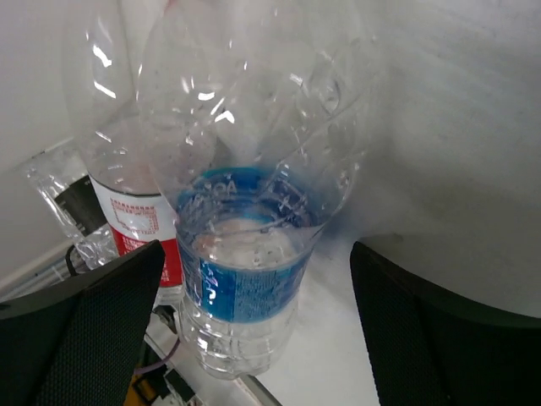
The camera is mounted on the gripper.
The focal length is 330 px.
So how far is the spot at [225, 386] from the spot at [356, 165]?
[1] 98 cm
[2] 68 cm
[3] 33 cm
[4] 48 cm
4
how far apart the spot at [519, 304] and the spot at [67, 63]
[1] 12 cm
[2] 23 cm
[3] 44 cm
2
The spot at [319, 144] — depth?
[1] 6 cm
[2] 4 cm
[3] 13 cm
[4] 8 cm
3
